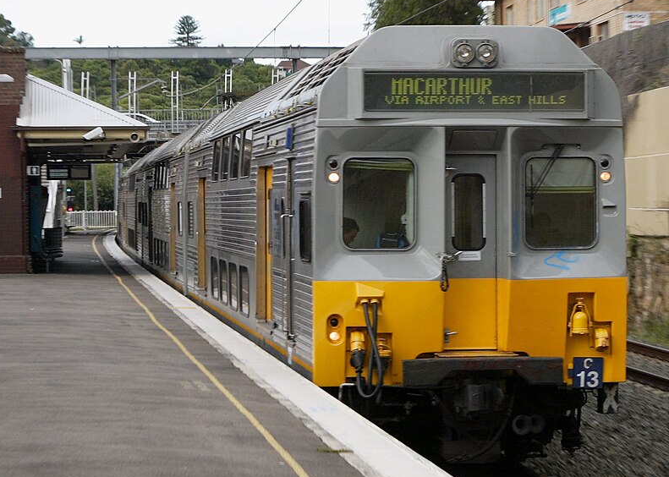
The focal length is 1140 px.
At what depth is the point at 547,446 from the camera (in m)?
10.6

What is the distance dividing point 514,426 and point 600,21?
3389cm

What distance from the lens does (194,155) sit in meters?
18.9

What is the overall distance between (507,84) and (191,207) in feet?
36.4

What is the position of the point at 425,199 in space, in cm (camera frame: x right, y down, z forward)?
(71, -30, 880)

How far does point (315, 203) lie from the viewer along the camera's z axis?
8.86 m

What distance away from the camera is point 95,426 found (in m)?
8.21

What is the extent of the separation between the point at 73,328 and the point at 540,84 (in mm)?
8407

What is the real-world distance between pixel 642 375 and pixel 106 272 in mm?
18601

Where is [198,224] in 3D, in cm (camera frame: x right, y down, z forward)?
(-219, -22, 1831)

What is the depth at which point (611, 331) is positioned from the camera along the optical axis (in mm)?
8855

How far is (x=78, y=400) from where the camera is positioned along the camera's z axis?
9.32 m

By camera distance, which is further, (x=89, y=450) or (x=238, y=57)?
(x=238, y=57)

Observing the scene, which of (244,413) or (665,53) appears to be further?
(665,53)

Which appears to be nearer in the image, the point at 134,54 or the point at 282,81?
the point at 282,81

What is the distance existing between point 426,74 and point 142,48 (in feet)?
177

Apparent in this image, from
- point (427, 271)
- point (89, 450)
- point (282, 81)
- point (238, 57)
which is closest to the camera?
point (89, 450)

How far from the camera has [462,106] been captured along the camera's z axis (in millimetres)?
8884

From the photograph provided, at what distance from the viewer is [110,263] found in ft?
115

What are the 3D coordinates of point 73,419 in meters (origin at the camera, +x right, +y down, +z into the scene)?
(-1.95, 1.35, 8.44)

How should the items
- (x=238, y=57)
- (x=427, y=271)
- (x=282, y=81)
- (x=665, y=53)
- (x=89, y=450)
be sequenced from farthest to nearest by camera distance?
(x=238, y=57), (x=665, y=53), (x=282, y=81), (x=427, y=271), (x=89, y=450)

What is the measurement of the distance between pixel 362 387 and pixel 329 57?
3221 millimetres

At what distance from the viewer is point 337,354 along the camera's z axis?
28.5ft
